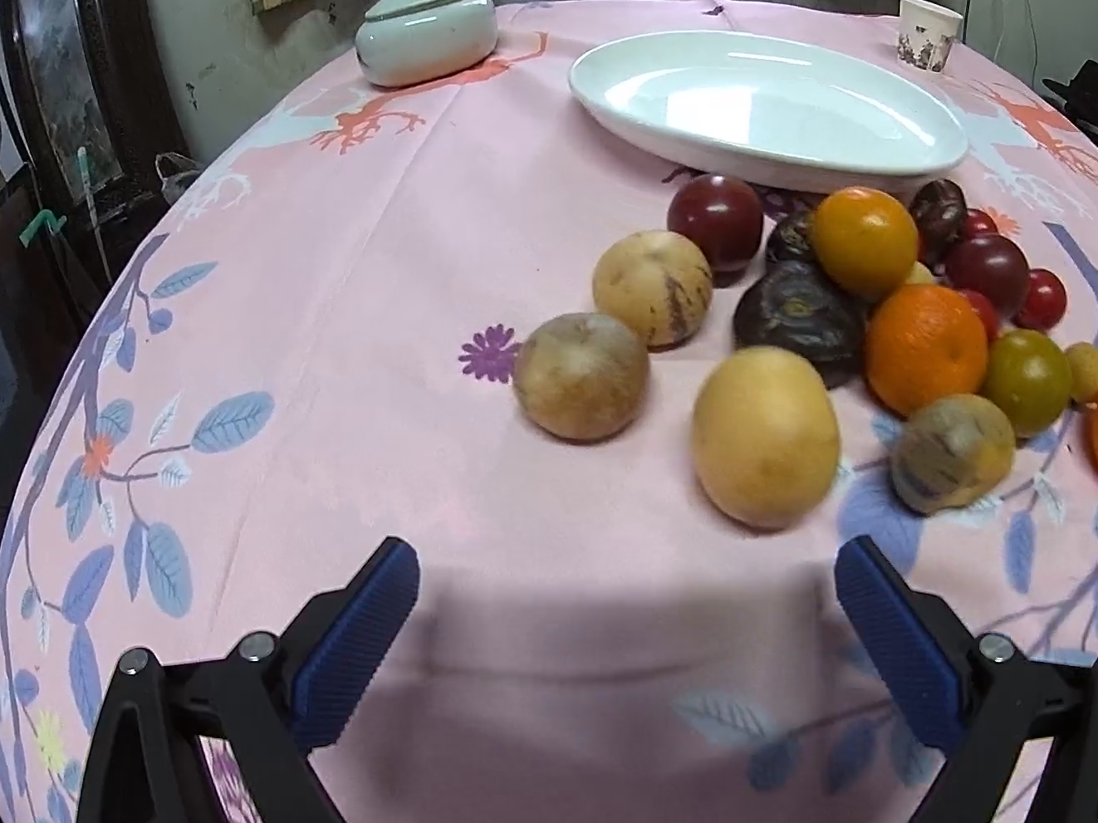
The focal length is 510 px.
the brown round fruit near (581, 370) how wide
3.9 centimeters
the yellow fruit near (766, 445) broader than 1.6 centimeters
yes
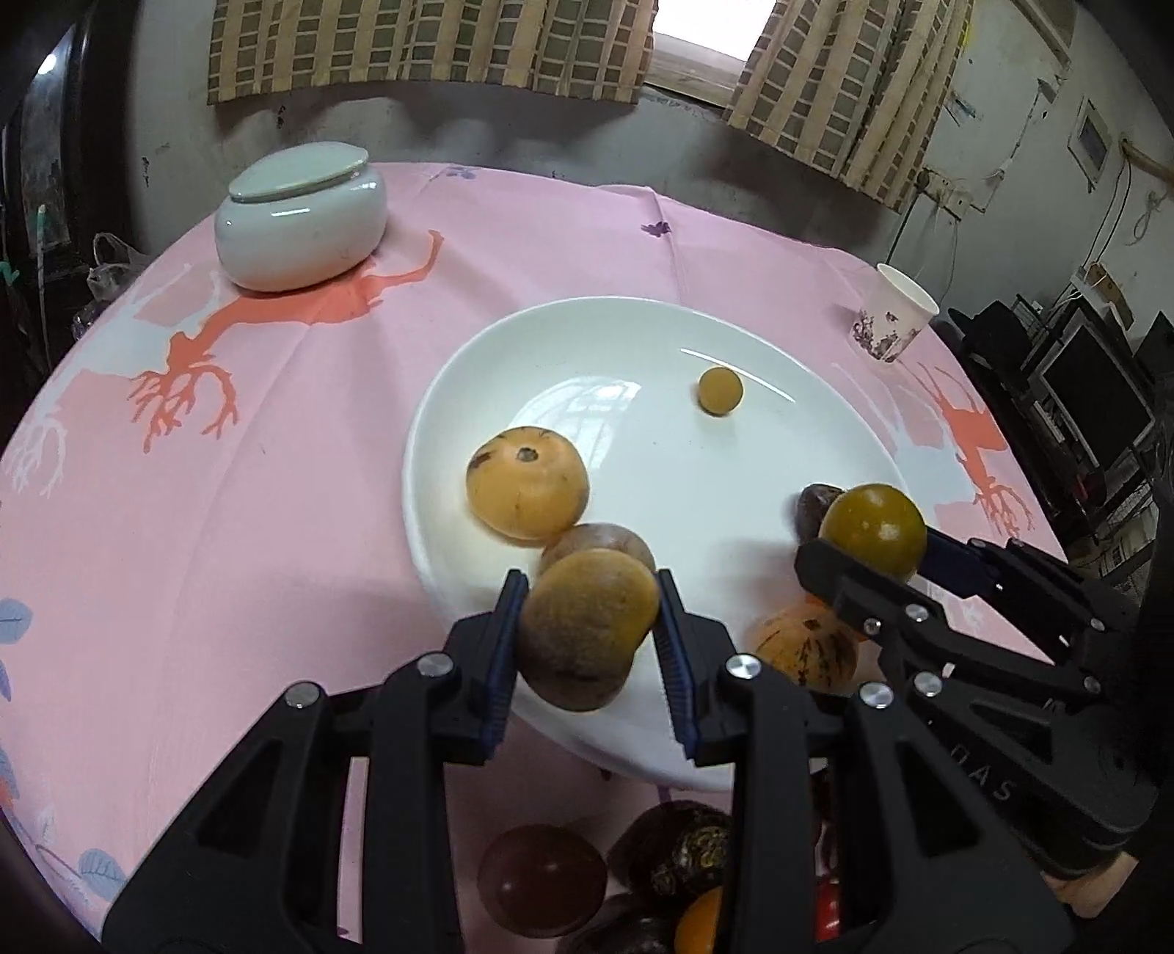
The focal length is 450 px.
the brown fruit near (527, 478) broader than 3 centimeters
yes
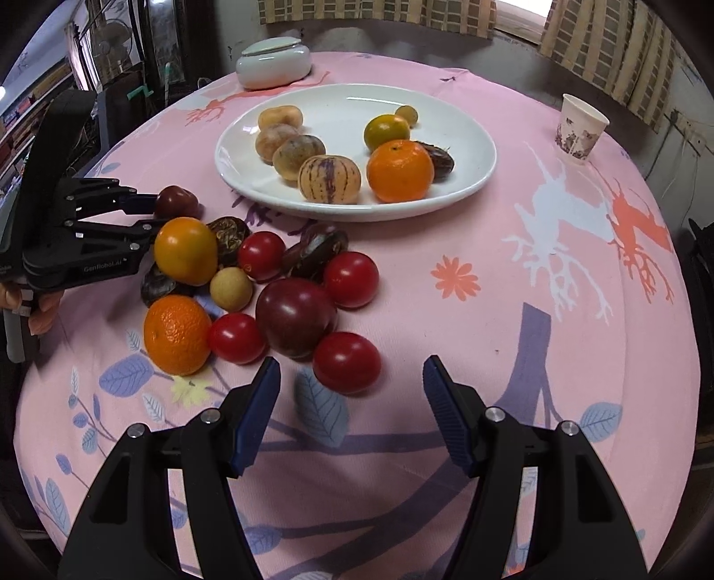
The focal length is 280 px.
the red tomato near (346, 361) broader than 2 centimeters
yes
